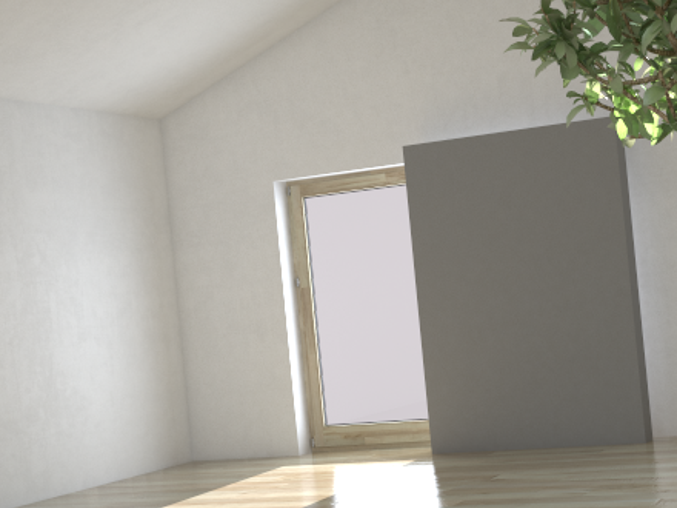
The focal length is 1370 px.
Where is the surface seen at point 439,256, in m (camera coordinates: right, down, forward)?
(0.73, 0.02, 9.81)

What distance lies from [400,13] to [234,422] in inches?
137

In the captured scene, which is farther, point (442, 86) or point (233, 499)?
point (442, 86)

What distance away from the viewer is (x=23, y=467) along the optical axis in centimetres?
950

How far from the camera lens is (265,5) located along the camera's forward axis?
1003 centimetres

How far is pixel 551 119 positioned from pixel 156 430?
3905 mm

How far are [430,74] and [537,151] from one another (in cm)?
119

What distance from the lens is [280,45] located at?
10.8 meters

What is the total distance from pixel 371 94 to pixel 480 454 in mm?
2867

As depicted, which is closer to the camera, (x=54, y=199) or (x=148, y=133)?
(x=54, y=199)

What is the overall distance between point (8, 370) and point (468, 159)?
3452 millimetres

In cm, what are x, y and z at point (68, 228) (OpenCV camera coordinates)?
(-193, -18, 1017)

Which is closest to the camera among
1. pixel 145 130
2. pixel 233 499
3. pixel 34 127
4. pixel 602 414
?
pixel 233 499

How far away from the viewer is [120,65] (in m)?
10.00

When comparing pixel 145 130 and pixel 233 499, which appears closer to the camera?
pixel 233 499

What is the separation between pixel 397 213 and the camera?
10547 mm

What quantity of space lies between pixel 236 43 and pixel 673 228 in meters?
3.58

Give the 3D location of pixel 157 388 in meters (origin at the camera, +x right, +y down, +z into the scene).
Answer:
(-1.40, 1.06, 10.89)

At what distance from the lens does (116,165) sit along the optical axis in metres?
10.7

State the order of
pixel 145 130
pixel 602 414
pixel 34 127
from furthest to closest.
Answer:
1. pixel 145 130
2. pixel 34 127
3. pixel 602 414

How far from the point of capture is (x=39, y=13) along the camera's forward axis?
28.8 feet

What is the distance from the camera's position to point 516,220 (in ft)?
31.2

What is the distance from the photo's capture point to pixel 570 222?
30.6 ft
